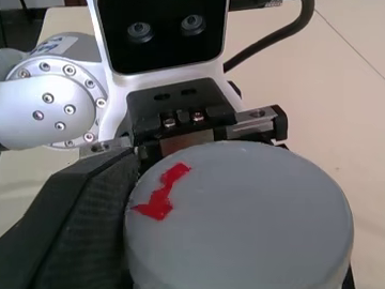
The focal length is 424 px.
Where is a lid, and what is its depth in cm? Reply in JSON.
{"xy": [236, 226], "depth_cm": 8.2}
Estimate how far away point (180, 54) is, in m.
0.15
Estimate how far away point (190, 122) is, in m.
0.15
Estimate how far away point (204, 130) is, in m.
0.14
